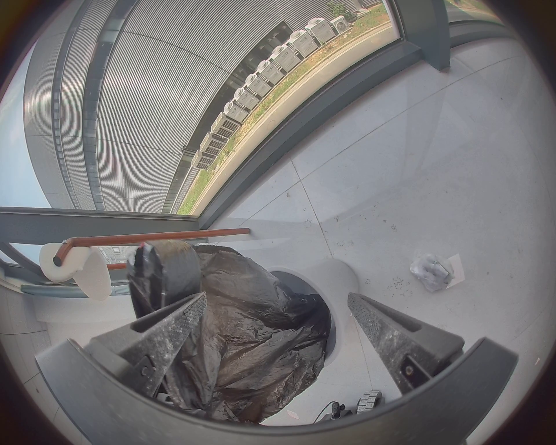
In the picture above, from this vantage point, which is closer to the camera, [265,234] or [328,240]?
[328,240]

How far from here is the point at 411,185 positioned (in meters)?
0.30

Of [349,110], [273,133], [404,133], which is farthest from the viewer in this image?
[273,133]

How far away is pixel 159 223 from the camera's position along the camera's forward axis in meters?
0.78

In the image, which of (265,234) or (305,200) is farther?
(265,234)

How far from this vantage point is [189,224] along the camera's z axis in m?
0.94

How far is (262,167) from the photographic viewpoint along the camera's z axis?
621mm

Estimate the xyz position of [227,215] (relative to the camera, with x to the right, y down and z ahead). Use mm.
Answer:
(-282, -43, 831)

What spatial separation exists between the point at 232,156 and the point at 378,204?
0.59 m

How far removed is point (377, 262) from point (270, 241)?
39.6cm

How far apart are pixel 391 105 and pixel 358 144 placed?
0.17m

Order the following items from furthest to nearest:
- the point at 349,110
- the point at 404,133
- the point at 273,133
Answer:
the point at 273,133 → the point at 349,110 → the point at 404,133

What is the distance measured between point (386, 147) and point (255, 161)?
1.627ft

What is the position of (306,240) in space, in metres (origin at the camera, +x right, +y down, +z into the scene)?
(0.098, 0.059, 0.506)

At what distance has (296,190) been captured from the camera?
1.756 feet

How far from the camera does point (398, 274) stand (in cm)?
31.6

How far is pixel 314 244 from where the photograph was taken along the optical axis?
48.4cm

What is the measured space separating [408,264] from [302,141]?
1.723 ft

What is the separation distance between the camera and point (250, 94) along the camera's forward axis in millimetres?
429

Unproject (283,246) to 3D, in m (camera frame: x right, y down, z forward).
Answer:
(0.022, 0.089, 0.570)

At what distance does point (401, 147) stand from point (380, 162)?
0.08 meters

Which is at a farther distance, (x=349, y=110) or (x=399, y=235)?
(x=349, y=110)

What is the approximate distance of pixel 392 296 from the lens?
1.043ft
